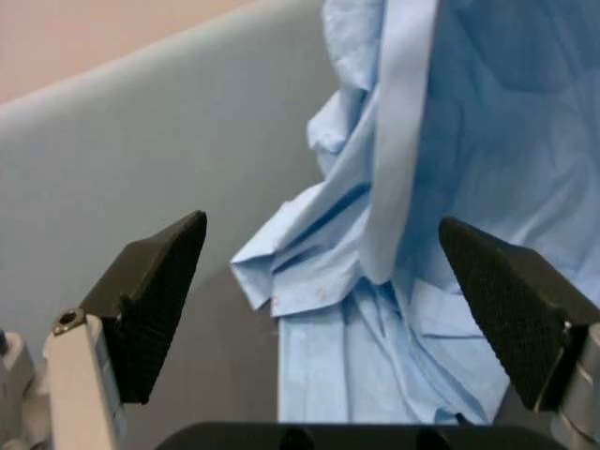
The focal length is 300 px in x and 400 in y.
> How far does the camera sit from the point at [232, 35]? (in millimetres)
~609 millimetres.
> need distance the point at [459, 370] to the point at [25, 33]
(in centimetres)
~83.2 centimetres.
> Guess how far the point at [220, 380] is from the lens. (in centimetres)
~39.8 centimetres.
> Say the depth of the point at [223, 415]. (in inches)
~13.9 inches.
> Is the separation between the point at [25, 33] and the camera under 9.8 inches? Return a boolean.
False
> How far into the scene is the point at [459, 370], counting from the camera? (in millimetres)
~303 millimetres.
